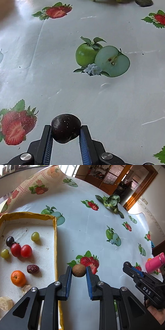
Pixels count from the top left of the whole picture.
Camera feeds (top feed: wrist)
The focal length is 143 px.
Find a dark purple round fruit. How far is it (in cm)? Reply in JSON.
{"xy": [66, 128], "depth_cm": 11.2}
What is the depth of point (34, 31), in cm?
28.8
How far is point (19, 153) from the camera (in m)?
0.174
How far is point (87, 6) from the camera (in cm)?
29.1
